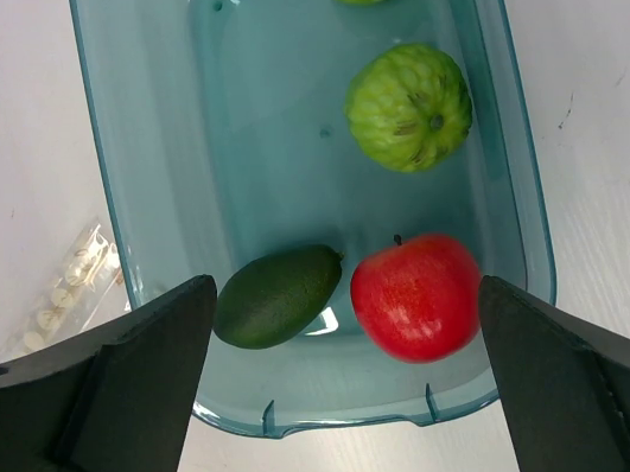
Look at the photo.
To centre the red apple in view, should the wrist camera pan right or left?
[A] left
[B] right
[B]
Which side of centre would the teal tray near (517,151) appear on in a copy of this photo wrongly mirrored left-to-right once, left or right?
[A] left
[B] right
[A]
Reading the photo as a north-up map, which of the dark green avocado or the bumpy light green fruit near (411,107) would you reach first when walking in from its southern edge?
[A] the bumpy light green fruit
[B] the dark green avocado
[B]
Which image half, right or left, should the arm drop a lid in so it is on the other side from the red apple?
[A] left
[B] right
[A]
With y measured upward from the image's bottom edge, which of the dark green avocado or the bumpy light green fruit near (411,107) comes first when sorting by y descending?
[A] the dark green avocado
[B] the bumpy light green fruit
[B]
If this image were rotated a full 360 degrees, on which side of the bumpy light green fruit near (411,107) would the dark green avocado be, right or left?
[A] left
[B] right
[A]
